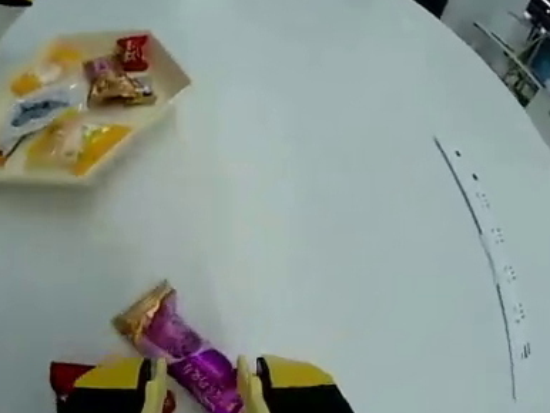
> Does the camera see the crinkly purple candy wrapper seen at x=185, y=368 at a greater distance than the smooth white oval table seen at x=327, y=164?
nope
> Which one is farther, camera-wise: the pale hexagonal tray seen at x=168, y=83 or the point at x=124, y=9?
the point at x=124, y=9
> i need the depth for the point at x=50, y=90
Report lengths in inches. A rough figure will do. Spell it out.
eight inches
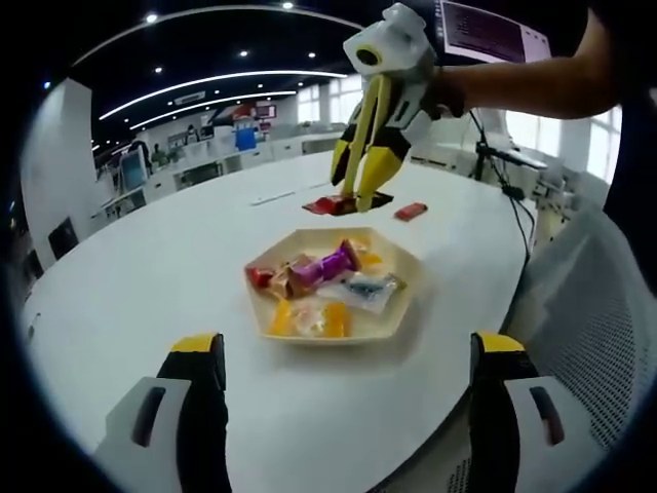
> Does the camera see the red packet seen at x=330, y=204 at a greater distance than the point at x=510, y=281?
nope
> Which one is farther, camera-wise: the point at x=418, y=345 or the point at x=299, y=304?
the point at x=299, y=304
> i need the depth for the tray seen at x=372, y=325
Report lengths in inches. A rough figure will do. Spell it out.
eight inches
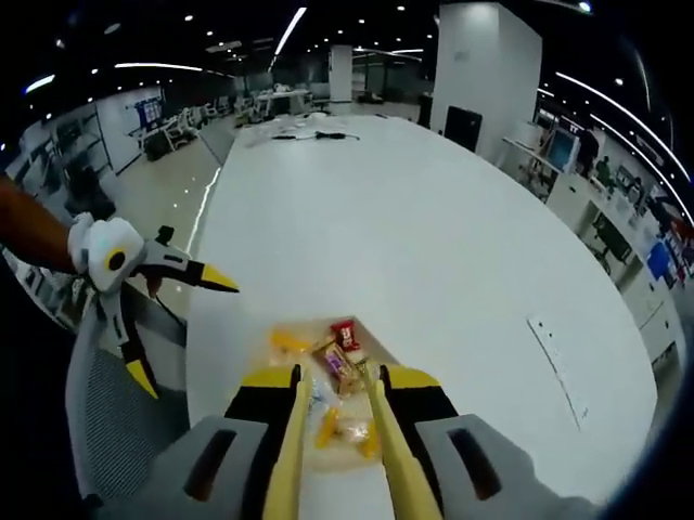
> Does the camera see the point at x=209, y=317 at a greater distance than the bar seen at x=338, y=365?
yep
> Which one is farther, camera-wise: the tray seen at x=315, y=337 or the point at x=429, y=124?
the point at x=429, y=124
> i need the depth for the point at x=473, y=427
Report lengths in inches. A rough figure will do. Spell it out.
two inches
